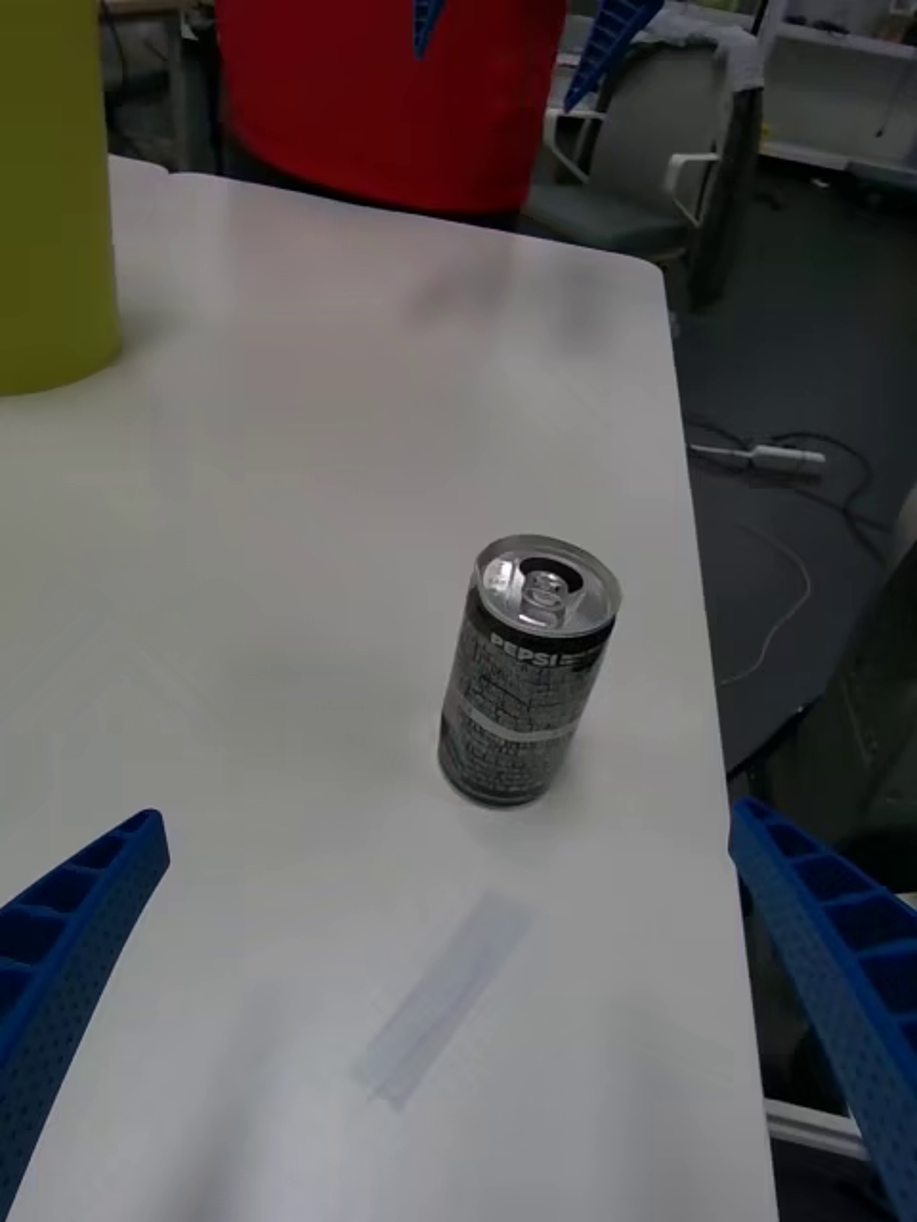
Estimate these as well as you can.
the black Pepsi Zero Sugar can width ... 0.05 m
the black Pepsi Zero Sugar can longest visible dimension ... 0.11 m
